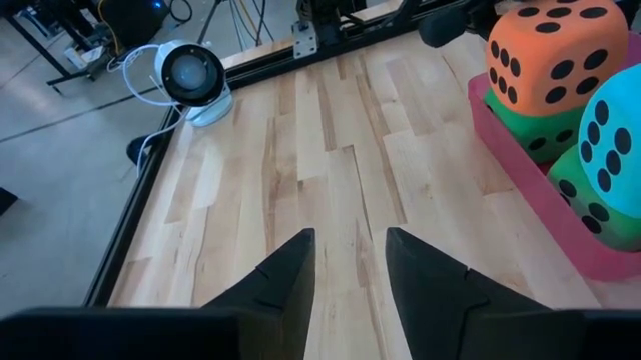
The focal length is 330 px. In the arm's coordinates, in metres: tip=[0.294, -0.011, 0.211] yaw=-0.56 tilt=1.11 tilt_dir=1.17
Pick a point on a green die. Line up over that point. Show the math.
Green die: pixel (615, 228)
Going straight down, the gripper lands: below the picture
Offset right in the picture: about 0.165 m
Offset up in the picture: about 0.076 m
Picture right, in the arm's axes = (cos(yaw), sin(yaw)) = (cos(-0.56), sin(-0.56)) = (0.847, -0.531)
Picture up, in the arm's axes = (-sin(yaw), cos(yaw)) = (0.531, 0.847)
Move = offset right * picture right + offset up * picture up = 0.165 * (0.847, -0.531) + 0.076 * (0.531, 0.847) = (0.180, -0.023) m
Goal = tip + move = (0.294, -0.011) + (0.180, -0.023) = (0.474, -0.034) m
Distance to move = sqrt(0.180^2 + (-0.023)^2) = 0.181 m
Lined up before the move (within 0.02 m)? 0.181 >= 0.02, so no
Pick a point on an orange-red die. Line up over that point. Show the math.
Orange-red die: pixel (557, 44)
Going straight down, the gripper lands: below the picture
Offset right in the picture: about 0.161 m
Offset up in the picture: about 0.194 m
Picture right, in the arm's axes = (cos(yaw), sin(yaw)) = (cos(-0.56), sin(-0.56)) = (0.847, -0.531)
Picture up, in the arm's axes = (-sin(yaw), cos(yaw)) = (0.531, 0.847)
Move = offset right * picture right + offset up * picture up = 0.161 * (0.847, -0.531) + 0.194 * (0.531, 0.847) = (0.239, 0.079) m
Goal = tip + move = (0.294, -0.011) + (0.239, 0.079) = (0.533, 0.068) m
Distance to move = sqrt(0.239^2 + 0.079^2) = 0.252 m
Lined up before the move (within 0.02 m)? 0.252 >= 0.02, so no
